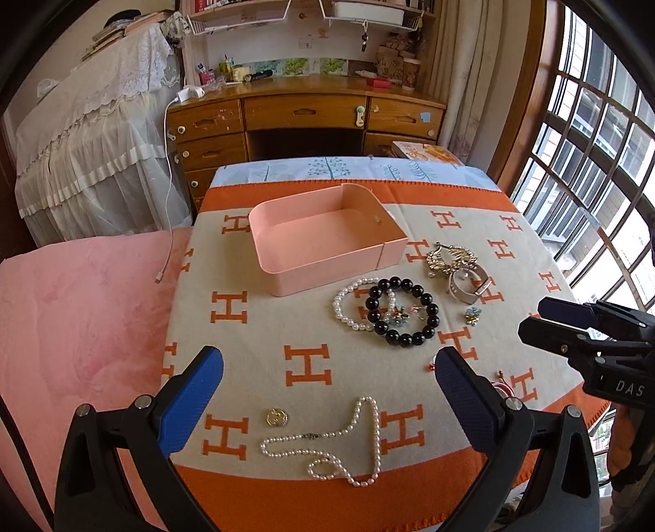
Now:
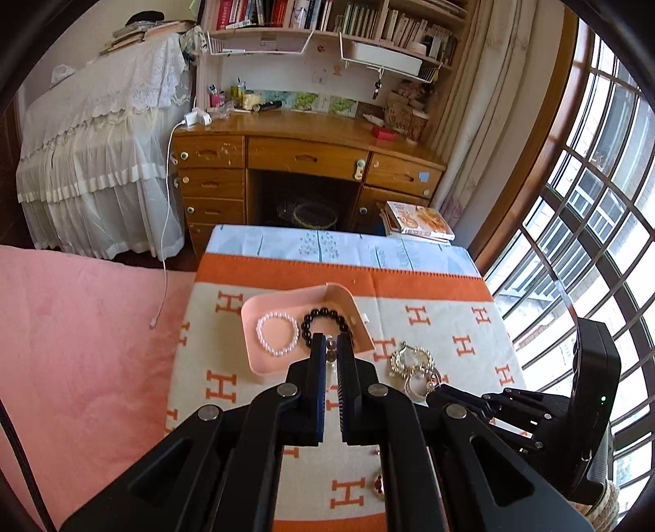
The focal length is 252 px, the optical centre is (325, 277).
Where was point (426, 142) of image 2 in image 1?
[423, 88]
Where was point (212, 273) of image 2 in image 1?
[217, 202]
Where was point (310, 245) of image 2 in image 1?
[319, 168]
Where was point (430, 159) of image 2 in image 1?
[429, 100]
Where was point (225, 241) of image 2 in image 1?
[229, 176]
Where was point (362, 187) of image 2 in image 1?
[366, 134]
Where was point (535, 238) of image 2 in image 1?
[547, 163]
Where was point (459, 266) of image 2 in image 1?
[477, 182]
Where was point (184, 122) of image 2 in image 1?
[177, 99]
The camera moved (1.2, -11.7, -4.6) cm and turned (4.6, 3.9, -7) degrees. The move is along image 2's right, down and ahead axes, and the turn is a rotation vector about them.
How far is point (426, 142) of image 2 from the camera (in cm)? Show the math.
Same point in image 1: (423, 88)
Lens distortion: too large to triangulate
Estimated depth ≈ 107.0 cm
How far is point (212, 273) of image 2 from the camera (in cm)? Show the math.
Same point in image 1: (217, 202)
Lens distortion: too large to triangulate
Estimated depth ≈ 44.6 cm
